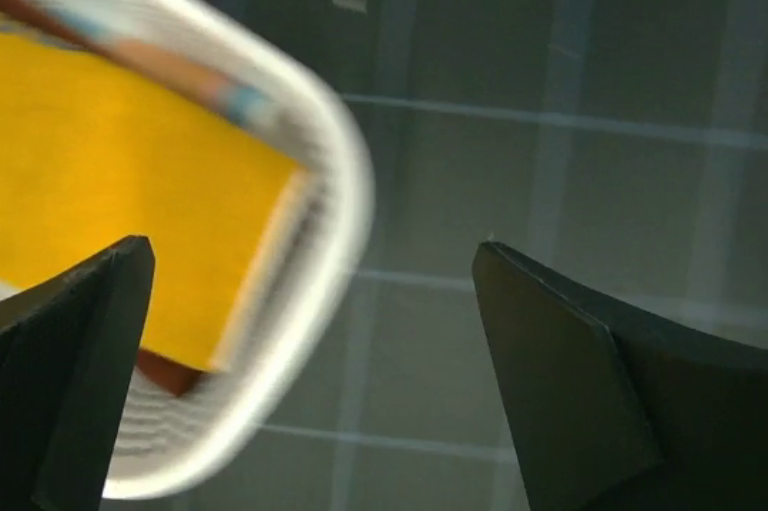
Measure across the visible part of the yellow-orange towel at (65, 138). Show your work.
Actual span ≈ 13.0 cm
Opposite edges: (2, 279), (101, 58)
Apparent span = √((101 - 2)² + (279 - 58)²) = 242 px
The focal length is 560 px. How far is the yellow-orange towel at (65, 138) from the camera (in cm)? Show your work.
Depth = focal length · actual span / apparent span = 560 · 13.0 / 242 = 30.1 cm
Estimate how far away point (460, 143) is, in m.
0.35
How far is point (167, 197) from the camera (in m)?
0.29
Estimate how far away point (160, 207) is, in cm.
29.4
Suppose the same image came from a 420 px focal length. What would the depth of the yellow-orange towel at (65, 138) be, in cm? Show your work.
Depth = focal length · actual span / apparent span = 420 · 13.0 / 242 = 22.6 cm
